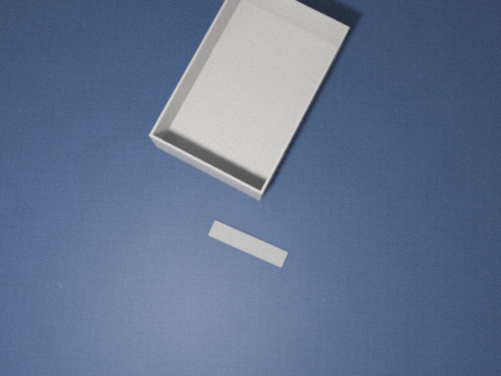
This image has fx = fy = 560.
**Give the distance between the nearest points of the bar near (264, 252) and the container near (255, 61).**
approximately 2.0 inches

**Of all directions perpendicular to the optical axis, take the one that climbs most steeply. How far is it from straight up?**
approximately 81 degrees

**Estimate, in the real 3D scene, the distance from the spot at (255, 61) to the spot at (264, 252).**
approximately 10.7 inches

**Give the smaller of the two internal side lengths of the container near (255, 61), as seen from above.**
approximately 6.2 inches

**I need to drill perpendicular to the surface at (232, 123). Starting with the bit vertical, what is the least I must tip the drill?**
approximately 0 degrees

